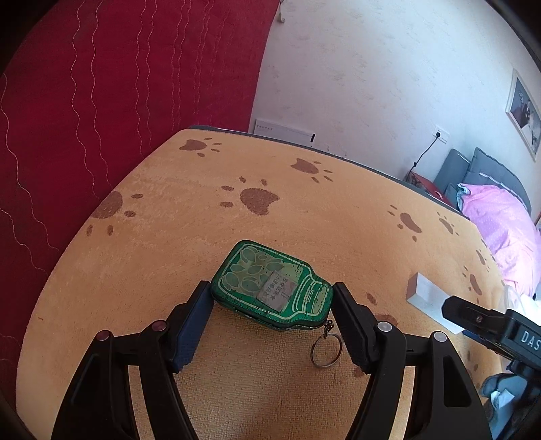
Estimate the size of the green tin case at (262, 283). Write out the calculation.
Actual size ≈ 6.5 cm
Edge pixels: (221, 264), (328, 313)
Size in pixels = √((328 − 221)² + (313 − 264)²) = 118 px
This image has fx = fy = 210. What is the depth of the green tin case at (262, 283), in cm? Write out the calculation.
Distance from the camera = focal length × actual size / size in pixels = 210 × 6.5 / 118 = 11.6 cm
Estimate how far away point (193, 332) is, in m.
0.082
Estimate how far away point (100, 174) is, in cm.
16.0
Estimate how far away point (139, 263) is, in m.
0.132
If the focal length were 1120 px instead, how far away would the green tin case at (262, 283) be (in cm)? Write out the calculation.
Distance from the camera = focal length × actual size / size in pixels = 1120 × 6.5 / 118 = 61.7 cm
